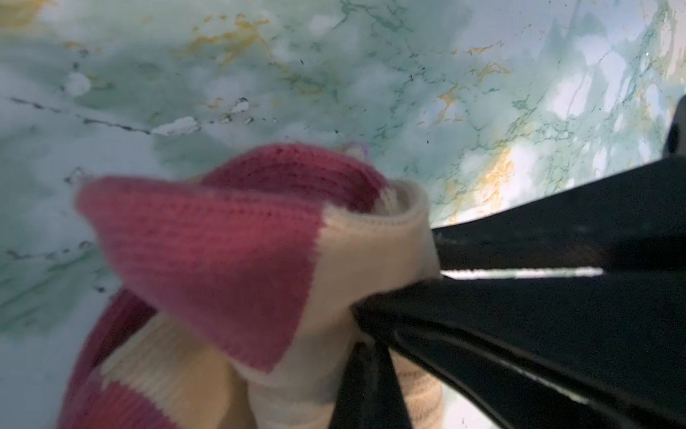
Quick one: point (647, 329) nearer the lens than point (605, 47)? Return a boolean. true
Relative to point (201, 124), how far back does point (614, 74) sit? (in cm) Roughly is fine. 12 centimeters
